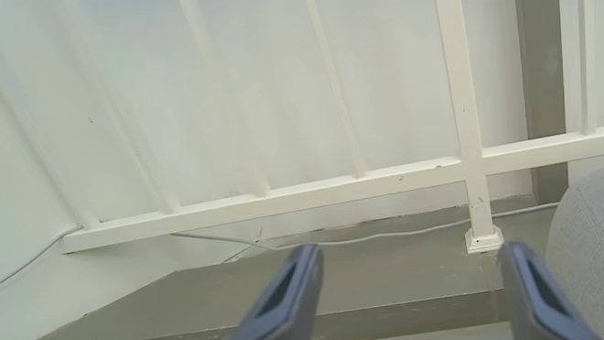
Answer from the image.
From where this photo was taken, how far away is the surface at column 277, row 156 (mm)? Approximately 1140 mm.
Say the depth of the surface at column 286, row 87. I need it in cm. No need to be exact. Roughly 107 cm.
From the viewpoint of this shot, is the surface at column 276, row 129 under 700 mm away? no
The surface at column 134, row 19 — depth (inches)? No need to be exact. Looks like 43 in.
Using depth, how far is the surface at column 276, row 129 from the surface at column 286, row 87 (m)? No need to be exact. Straight line: 0.10 m.
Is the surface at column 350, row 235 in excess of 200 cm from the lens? no
